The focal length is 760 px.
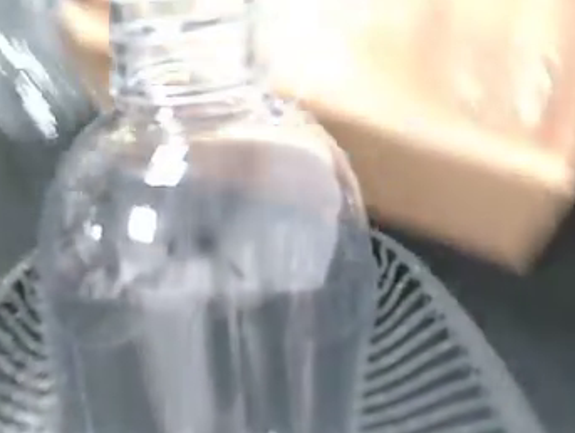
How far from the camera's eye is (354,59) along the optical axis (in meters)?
0.283

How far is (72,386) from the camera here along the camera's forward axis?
0.097 m

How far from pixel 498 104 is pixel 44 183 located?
6.45 inches

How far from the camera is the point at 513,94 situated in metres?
0.275

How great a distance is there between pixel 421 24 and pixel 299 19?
0.047 metres

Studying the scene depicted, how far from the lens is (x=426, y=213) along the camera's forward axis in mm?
246

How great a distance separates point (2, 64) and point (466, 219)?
18.3 centimetres

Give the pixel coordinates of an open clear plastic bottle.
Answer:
(196, 187)

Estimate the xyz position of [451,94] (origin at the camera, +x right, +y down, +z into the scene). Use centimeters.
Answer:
(6.0, -4.4, 27.6)

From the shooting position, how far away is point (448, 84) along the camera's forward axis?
278 millimetres

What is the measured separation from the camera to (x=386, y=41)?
0.287 m

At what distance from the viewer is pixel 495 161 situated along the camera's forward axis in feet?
0.696

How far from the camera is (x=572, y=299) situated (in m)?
0.245

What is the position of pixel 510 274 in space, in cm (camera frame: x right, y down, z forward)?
(7.1, 1.8, 24.8)
